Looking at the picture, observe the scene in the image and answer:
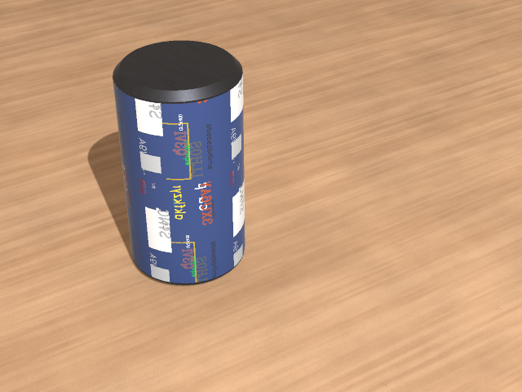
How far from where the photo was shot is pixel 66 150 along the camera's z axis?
23.17 inches

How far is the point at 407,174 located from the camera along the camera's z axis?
1.852 ft

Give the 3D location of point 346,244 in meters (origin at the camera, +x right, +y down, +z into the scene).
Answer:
(0.051, 0.029, 0.501)

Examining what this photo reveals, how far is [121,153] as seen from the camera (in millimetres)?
441

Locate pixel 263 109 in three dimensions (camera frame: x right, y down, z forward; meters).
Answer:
(0.002, -0.066, 0.639)

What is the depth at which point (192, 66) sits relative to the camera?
16.63 inches

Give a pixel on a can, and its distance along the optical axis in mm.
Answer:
(183, 159), 418 mm

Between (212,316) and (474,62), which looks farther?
(474,62)

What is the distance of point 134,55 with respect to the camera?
0.43 meters

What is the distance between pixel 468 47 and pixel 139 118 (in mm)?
411

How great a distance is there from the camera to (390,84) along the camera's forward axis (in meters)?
0.67

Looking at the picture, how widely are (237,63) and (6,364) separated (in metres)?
0.19

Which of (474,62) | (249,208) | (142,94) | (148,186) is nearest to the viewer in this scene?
(142,94)

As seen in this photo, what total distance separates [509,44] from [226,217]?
1.306 feet

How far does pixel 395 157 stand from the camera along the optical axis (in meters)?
0.58

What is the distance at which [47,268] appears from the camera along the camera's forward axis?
0.48 meters

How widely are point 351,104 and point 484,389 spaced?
292 mm

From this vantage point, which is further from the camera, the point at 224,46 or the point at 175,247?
the point at 224,46
